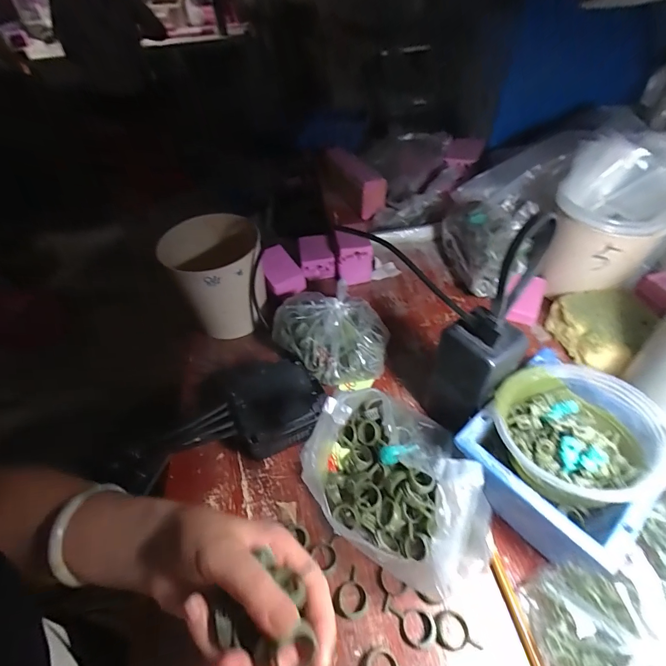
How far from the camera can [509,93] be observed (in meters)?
0.653

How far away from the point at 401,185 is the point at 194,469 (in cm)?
59.9

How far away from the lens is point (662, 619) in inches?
9.29

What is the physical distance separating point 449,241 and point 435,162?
228 millimetres

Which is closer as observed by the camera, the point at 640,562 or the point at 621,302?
the point at 640,562

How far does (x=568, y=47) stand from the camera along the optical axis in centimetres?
58.9

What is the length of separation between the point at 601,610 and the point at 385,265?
0.440 m

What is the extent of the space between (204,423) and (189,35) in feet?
8.847

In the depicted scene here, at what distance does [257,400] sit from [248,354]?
0.111m

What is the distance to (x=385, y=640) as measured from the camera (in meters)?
0.272

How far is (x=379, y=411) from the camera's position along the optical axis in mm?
362

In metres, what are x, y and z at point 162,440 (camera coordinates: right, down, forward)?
(-0.166, 0.105, 0.356)

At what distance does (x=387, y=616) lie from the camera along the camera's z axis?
0.923 feet

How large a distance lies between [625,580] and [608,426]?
0.363ft

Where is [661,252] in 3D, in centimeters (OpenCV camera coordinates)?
(42.0, -10.3, 46.6)

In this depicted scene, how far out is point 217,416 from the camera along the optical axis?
0.360m

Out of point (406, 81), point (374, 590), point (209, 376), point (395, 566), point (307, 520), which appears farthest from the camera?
point (406, 81)

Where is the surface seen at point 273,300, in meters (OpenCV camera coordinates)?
(-0.080, -0.045, 0.492)

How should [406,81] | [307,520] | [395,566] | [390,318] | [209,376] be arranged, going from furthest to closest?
[406,81], [390,318], [209,376], [307,520], [395,566]

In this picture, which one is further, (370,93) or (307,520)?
(370,93)

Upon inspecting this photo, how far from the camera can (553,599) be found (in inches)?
10.29

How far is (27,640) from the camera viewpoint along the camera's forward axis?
30.0 centimetres

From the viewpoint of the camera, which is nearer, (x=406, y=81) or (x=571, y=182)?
(x=571, y=182)
